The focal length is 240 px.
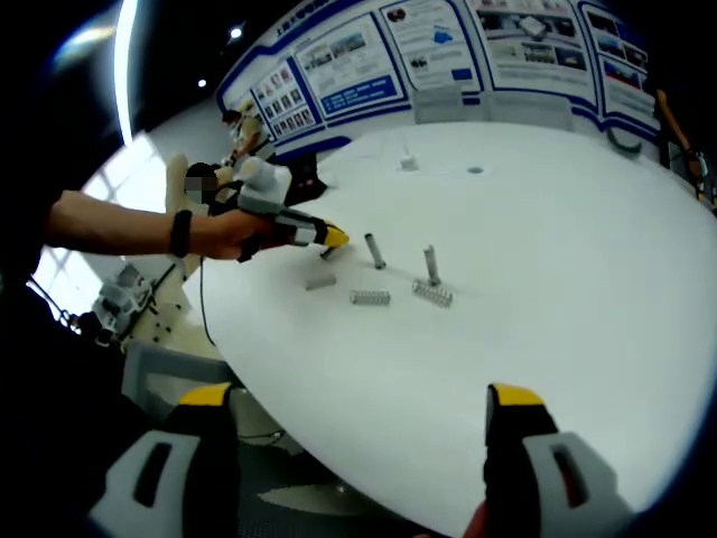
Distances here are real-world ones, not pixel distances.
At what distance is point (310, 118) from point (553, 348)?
3.280m

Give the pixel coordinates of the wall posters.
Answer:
(449, 49)

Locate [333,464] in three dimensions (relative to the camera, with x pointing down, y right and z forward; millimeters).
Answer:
(180, -28, 174)

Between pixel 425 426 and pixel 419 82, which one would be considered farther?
pixel 419 82

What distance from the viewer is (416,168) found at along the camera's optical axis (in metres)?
0.540

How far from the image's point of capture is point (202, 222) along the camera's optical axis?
263mm

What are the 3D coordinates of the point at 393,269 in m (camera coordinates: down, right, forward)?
(-0.012, 0.045, 0.331)

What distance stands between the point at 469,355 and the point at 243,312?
36.7cm

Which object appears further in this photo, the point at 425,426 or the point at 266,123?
the point at 266,123

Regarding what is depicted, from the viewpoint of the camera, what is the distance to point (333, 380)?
9.53 inches

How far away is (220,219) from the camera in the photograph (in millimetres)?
274

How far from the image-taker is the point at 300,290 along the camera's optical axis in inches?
14.49

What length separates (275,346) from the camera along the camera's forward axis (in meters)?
0.304

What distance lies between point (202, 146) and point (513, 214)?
490.4 centimetres

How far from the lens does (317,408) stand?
0.731ft

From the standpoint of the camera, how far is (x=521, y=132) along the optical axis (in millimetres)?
581

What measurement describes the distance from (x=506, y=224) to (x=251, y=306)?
453 millimetres

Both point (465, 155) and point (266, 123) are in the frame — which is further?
point (266, 123)
